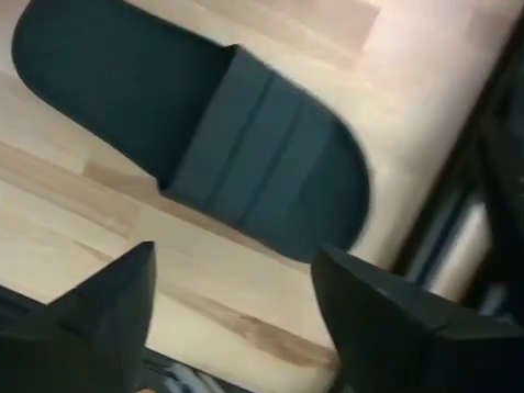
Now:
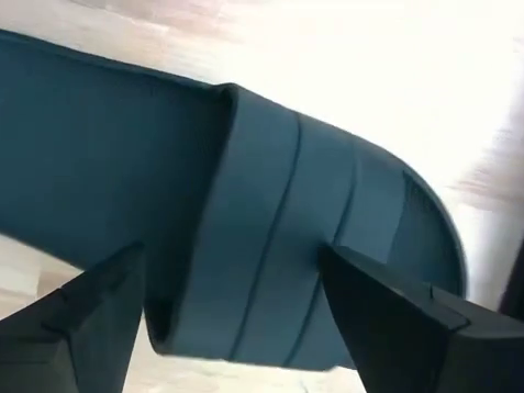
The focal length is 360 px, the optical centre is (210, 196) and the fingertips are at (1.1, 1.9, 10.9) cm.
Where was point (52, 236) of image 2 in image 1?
[106, 126]
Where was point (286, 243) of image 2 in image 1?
[249, 145]
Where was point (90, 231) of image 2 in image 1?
[133, 126]
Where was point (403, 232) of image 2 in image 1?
[327, 157]
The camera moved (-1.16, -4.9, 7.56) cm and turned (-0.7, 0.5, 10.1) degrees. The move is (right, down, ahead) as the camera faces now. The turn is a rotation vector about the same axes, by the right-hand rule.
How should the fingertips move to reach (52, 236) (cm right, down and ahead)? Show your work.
Same point in image 1: (106, 126)
Lens distortion: small
With the camera's turn undone = (106, 126) rotated by (0.7, -0.5, -10.1) degrees = (91, 141)
Parallax in y = 141 - 236 = -95 px
Pixels from centre = 141 - 196 = -55 px
Depth = (focal length * move down - pixels from centre * move ahead) / parallax = (360 * (-4.9) - (-55) * 7.56) / (-95) = (-1764 - (-415.8)) / (-95) = -1348.2 / (-95) = 14.2 cm
Right of the camera = (x - centre x) * depth / focal length = (52 - 210) * 14.2 / 360 = -6.2 cm
Down from the camera = (y - centre y) * depth / focal length = (236 - 196) * 14.2 / 360 = 1.6 cm
From the fingertips = (right, down, depth) - fingertips = (-6.2, 1.6, 14.2) - (1.1, 1.9, 10.9) = (-7.3, -0.3, 3.3) cm
Between the fingers? no
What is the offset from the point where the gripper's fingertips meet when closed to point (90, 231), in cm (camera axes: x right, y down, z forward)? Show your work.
Same point in image 1: (133, 126)
Lens distortion: small
With the camera's turn undone = (133, 126) rotated by (0.7, -0.5, -10.1) degrees = (118, 136)
Parallax in y = 136 - 231 = -95 px
Pixels from centre = 136 - 196 = -60 px
Depth = (focal length * move down - pixels from centre * move ahead) / parallax = (360 * (-4.9) - (-60) * 7.56) / (-95) = (-1764 - (-453.6)) / (-95) = -1310.4 / (-95) = 13.8 cm
Right of the camera = (x - centre x) * depth / focal length = (90 - 210) * 13.8 / 360 = -4.6 cm
Down from the camera = (y - centre y) * depth / focal length = (231 - 196) * 13.8 / 360 = 1.3 cm
From the fingertips = (right, down, depth) - fingertips = (-4.6, 1.3, 13.8) - (1.1, 1.9, 10.9) = (-5.7, -0.6, 2.9) cm
Between the fingers? no
